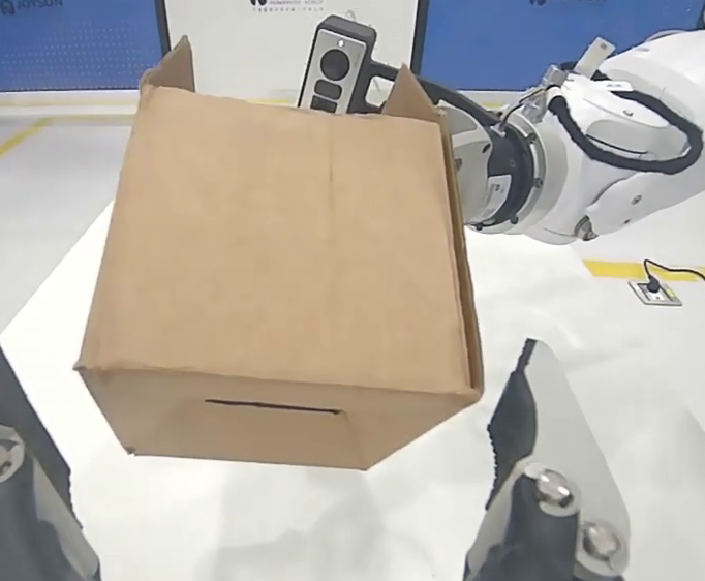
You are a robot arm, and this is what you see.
For the carton at (282, 268) and the point at (118, 497), whose distance to the camera is larger? Use a full sentence.
Answer: Between the carton at (282, 268) and the point at (118, 497), the greater distance from the camera belongs to the point at (118, 497).
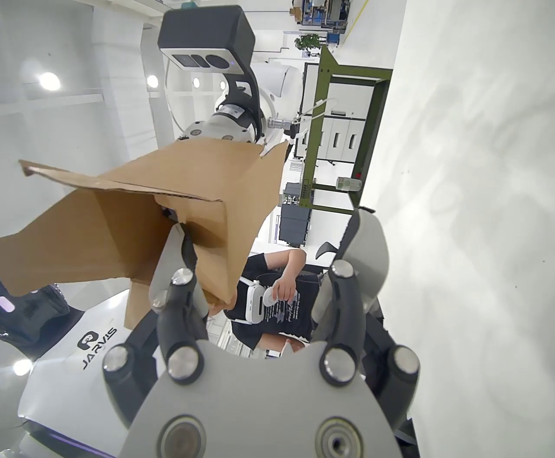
For the carton at (130, 226) and the point at (132, 42), whose distance to the camera is larger? Use a full sentence.
Answer: Between the carton at (130, 226) and the point at (132, 42), the greater distance from the camera belongs to the point at (132, 42).
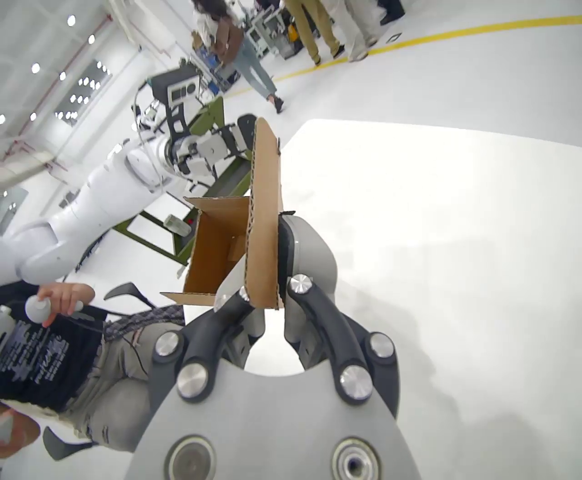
For the point at (395, 56) and the point at (137, 337), whose distance to the camera is larger? Use a full sentence.
Answer: Between the point at (395, 56) and the point at (137, 337), the greater distance from the camera belongs to the point at (395, 56).
